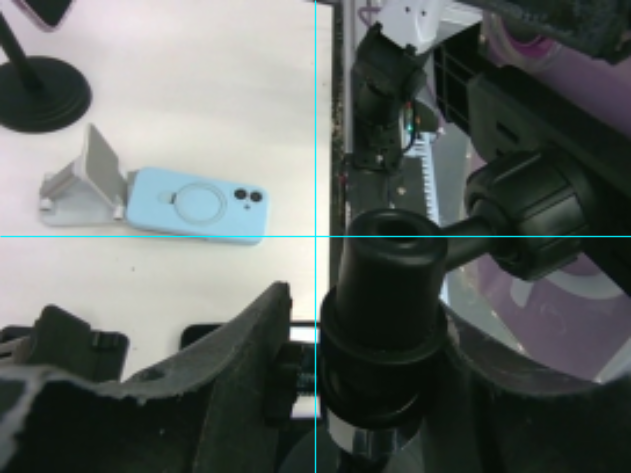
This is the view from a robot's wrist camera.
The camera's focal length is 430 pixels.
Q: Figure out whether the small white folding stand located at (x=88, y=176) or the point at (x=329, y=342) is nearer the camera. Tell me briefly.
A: The point at (x=329, y=342) is nearer the lens.
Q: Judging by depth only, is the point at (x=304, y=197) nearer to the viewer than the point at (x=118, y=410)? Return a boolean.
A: false
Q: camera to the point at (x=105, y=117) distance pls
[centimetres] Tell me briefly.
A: I'd estimate 56.0 centimeters.
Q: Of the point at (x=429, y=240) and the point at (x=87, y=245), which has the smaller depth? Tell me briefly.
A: The point at (x=429, y=240) sits closer.
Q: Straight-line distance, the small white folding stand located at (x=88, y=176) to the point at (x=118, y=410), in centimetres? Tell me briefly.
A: Roughly 42.2 centimeters.
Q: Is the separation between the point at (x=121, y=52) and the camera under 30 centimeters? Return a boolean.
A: false
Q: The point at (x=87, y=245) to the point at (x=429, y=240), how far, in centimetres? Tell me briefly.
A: roughly 48.0 centimeters
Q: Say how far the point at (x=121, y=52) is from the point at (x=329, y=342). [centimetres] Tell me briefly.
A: About 64.1 centimeters apart.
